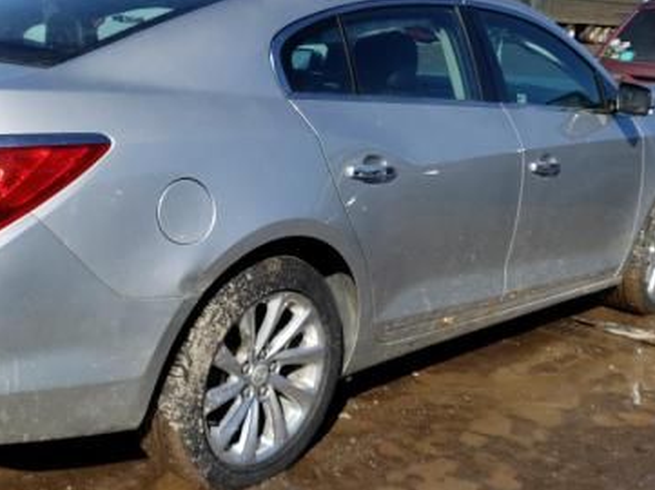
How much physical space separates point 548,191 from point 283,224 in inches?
64.4

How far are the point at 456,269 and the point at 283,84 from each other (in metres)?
1.08

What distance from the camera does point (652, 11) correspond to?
8.64 m

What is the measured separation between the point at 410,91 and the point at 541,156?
2.53 ft

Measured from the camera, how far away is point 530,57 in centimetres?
461

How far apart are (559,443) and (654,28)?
5438mm

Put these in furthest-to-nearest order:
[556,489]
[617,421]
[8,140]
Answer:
[617,421], [556,489], [8,140]

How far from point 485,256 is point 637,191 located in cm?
141

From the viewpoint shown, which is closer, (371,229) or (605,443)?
(371,229)

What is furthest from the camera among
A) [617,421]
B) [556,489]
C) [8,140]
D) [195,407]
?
[617,421]

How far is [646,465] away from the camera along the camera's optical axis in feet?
12.9

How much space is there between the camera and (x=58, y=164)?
8.53ft

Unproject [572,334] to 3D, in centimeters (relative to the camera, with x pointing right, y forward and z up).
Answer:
(122, 539, -45)

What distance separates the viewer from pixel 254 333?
3220 millimetres

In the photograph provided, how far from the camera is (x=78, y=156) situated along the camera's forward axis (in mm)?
2640

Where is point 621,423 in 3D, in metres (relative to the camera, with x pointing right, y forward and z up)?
(1.17, 4.31, -0.71)

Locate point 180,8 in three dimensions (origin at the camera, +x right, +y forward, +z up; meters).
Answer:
(-0.47, 3.28, 0.76)

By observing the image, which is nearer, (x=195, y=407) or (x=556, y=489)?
(x=195, y=407)

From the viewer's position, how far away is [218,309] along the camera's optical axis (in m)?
3.04

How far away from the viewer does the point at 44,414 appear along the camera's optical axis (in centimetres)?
272

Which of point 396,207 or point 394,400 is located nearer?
point 396,207

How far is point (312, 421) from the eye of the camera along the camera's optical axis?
137 inches

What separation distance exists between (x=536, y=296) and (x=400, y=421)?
3.01ft
